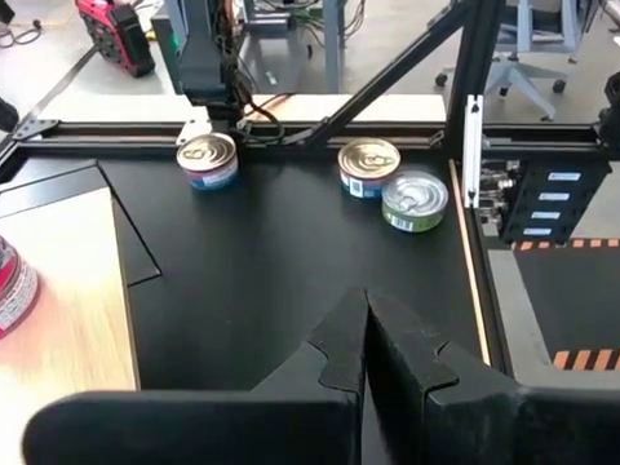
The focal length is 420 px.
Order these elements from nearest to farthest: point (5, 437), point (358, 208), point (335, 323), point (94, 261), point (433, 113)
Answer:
point (335, 323) < point (5, 437) < point (94, 261) < point (358, 208) < point (433, 113)

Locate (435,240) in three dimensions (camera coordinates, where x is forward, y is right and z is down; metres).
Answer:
(0.545, 0.167, 0.011)

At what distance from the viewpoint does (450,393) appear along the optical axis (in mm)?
56

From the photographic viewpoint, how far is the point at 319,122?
0.65 m

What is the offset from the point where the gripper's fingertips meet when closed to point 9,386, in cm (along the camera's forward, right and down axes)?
(19.6, -22.9, 9.0)

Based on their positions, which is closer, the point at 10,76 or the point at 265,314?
the point at 265,314

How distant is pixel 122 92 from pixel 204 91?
2.46 m

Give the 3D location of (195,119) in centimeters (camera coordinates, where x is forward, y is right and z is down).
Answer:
(72.7, -19.5, -19.4)

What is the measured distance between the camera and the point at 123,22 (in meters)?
2.57

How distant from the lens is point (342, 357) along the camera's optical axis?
68 mm

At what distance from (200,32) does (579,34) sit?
1833 mm

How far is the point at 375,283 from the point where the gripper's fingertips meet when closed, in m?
0.41

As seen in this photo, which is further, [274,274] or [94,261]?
[274,274]

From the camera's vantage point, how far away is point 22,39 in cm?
334.6

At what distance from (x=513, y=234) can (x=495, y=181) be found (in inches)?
4.61

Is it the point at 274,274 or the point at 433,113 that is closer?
the point at 274,274

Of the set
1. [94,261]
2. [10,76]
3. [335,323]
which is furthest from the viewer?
[10,76]

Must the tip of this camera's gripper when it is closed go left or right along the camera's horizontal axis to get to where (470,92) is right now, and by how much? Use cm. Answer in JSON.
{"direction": "right", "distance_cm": 20.3}

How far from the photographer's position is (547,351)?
128.7 centimetres

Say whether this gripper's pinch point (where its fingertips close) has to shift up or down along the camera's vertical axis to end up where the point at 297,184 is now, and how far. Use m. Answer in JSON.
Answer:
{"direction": "up", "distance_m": 0.094}

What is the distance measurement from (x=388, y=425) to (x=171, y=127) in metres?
0.74

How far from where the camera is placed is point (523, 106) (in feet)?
7.19

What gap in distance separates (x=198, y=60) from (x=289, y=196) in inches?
8.69

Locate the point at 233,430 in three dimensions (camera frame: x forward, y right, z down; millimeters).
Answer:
(34, -6, 16)

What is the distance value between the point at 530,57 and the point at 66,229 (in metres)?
2.70

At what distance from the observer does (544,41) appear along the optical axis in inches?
69.30

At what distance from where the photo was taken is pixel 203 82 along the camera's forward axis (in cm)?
57.3
